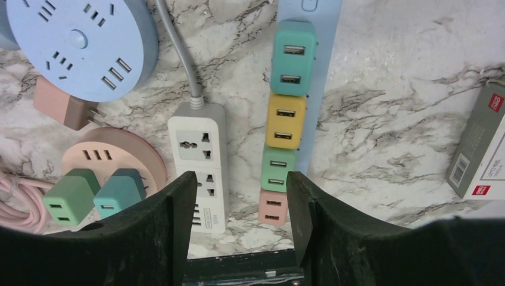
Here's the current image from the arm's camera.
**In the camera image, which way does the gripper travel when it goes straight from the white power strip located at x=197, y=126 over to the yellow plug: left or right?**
right

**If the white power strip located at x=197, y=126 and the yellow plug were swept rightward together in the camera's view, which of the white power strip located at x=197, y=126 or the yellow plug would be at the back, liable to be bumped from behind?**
the white power strip

